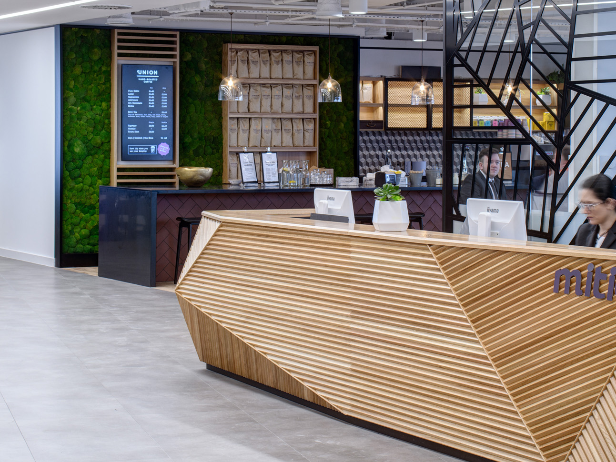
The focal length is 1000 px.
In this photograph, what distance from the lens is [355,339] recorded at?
565cm

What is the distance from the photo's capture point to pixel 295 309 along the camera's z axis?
6.05m

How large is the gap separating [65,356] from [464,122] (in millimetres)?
9655

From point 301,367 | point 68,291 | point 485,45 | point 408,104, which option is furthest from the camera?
point 408,104

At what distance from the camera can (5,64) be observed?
14.2 meters

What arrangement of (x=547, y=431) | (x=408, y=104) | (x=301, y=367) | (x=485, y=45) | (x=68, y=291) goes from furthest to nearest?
(x=408, y=104) → (x=68, y=291) → (x=485, y=45) → (x=301, y=367) → (x=547, y=431)

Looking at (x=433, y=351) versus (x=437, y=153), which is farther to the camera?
(x=437, y=153)

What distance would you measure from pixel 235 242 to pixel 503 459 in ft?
7.95

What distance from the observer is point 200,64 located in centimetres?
1396

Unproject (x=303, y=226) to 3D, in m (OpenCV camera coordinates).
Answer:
(-0.03, -0.03, 6.02)

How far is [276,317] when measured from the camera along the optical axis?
6.17 meters

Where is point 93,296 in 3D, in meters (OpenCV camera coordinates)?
(-2.28, 0.69, 10.68)

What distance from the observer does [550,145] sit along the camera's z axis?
7472 millimetres

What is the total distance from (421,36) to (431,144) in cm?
228

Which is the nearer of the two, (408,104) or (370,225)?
(370,225)

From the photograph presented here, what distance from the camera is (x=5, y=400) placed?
6241mm

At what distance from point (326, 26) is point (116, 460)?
9840mm

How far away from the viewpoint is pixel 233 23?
13.6 m

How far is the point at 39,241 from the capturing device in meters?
13.5

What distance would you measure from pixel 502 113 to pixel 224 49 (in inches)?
280

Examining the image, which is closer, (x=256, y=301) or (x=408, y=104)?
(x=256, y=301)

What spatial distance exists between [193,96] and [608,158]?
8067mm

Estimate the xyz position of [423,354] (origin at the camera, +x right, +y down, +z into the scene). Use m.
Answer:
(0.60, 0.64, 5.22)
